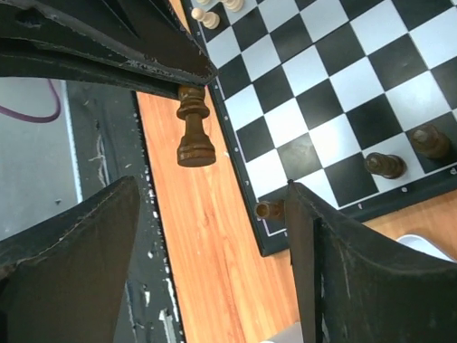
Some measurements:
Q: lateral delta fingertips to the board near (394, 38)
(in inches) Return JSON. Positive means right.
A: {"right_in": 4.9}
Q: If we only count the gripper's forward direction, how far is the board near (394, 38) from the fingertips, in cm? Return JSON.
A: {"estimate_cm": 15.2}
